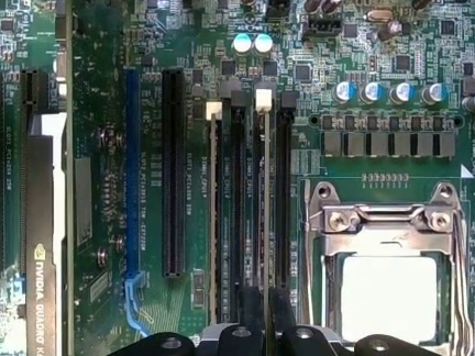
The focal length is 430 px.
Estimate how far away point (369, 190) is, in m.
0.20
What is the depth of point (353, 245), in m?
0.19
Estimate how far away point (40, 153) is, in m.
0.12
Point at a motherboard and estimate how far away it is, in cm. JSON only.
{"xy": [374, 43], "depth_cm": 19.6}
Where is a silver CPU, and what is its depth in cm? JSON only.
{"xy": [387, 296], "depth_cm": 19.1}
